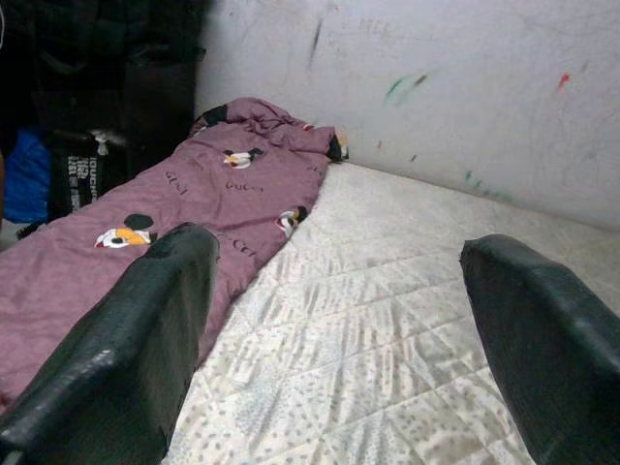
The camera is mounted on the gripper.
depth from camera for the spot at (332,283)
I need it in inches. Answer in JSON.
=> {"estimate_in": 29.8}
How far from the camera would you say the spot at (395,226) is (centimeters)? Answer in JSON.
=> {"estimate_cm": 101.1}
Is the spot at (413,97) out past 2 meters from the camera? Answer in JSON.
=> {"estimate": false}
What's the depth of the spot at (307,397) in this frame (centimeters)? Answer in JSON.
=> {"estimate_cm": 53.3}
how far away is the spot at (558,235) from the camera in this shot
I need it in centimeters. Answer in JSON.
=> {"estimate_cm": 114.4}
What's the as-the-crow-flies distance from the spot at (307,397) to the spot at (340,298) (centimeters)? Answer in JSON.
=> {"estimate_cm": 22.2}
